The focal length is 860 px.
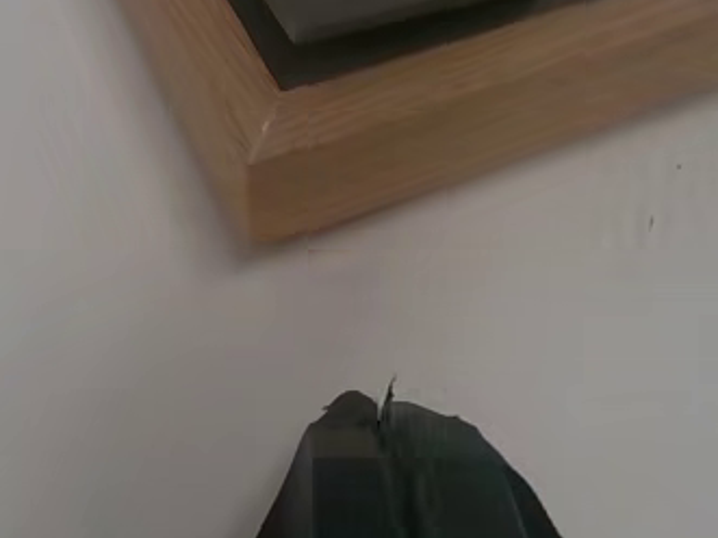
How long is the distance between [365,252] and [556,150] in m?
0.034

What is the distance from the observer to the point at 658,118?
13.5cm

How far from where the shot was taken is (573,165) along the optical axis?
13.0 centimetres

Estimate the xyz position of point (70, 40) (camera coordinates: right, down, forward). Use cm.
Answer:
(-4.7, -3.7, 13.9)

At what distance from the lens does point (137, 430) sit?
10.4 centimetres

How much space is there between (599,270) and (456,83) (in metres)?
0.033

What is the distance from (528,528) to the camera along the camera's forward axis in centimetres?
6.8

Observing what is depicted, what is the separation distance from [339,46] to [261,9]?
0.012 m

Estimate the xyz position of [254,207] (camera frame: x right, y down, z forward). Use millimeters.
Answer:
(-13, -8, 110)

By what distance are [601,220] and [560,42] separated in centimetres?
2.6

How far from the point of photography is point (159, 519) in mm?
97

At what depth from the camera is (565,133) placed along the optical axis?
0.127m

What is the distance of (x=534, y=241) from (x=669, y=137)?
0.030 metres

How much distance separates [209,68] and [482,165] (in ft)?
0.133

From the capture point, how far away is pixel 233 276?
0.116 metres

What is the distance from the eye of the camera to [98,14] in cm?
14.3

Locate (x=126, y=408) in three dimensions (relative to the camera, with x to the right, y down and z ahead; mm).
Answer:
(-29, 18, 105)

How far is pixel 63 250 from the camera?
11.7 centimetres
